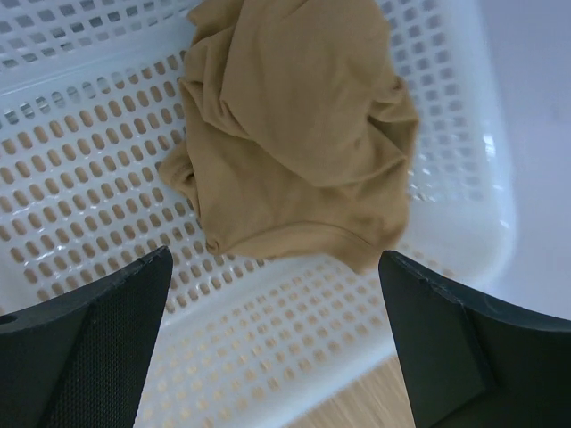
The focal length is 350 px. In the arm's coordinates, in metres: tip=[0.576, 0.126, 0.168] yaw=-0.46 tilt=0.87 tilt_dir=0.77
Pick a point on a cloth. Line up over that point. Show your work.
Cloth: at (284, 133)
Spot straight below the gripper: (221, 231)
Error right in the picture: about 0.032 m
Error up in the picture: about 0.065 m
Picture right, in the arm's axes = (cos(yaw), sin(yaw)) = (cos(-0.46), sin(-0.46)) = (0.896, -0.444)
Picture up, in the arm's axes = (-sin(yaw), cos(yaw)) = (0.444, 0.896)
Move = error right * picture right + error up * picture up = 0.032 * (0.896, -0.444) + 0.065 * (0.444, 0.896) = (0.058, 0.044) m
Goal = tip + move = (0.576, 0.126) + (0.058, 0.044) = (0.634, 0.170) m
Distance to move = sqrt(0.058^2 + 0.044^2) = 0.073 m
Lined up before moving (within 0.02 m)? 0.073 >= 0.02, so no
